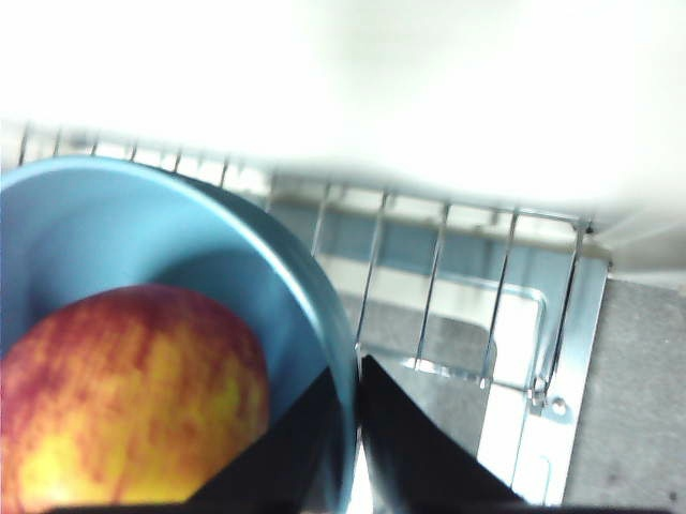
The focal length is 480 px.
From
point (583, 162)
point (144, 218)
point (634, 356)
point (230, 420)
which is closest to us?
point (230, 420)

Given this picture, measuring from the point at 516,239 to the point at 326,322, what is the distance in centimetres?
16.7

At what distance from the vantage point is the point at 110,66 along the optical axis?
0.561 feet

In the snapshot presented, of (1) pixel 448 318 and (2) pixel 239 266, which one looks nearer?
(2) pixel 239 266

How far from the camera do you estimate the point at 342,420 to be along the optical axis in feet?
0.313

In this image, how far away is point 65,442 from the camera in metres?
0.088

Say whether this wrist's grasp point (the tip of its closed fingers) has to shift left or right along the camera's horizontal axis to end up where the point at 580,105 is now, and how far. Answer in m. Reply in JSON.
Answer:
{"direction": "right", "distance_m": 0.057}

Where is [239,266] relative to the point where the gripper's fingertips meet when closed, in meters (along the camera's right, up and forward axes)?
(-0.032, 0.027, 0.009)

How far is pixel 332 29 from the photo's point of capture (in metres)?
0.119

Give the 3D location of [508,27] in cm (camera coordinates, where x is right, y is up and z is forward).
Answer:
(3.3, 4.8, 10.2)

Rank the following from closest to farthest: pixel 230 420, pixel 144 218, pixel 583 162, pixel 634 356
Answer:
pixel 230 420, pixel 144 218, pixel 583 162, pixel 634 356

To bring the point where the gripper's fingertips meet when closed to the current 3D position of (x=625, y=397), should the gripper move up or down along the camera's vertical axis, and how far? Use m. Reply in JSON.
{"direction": "down", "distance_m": 0.033}

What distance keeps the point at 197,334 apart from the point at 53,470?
0.117 feet

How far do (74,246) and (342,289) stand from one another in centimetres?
14.6

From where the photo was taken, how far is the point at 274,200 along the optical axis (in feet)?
0.885

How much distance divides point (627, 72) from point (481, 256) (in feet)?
0.442

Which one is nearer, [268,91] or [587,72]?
[587,72]

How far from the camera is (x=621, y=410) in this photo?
0.214 meters

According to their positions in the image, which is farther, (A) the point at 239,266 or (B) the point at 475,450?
(B) the point at 475,450

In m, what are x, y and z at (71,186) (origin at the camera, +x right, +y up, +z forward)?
(-0.066, 0.016, 0.114)

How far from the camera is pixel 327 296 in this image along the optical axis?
9.4 cm

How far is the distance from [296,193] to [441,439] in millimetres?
202

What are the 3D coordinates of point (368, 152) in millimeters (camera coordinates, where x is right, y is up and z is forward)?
(7, 41, 193)

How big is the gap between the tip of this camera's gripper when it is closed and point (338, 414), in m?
0.029

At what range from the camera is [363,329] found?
25.2cm

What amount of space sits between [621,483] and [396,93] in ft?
0.640

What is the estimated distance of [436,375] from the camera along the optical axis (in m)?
0.240
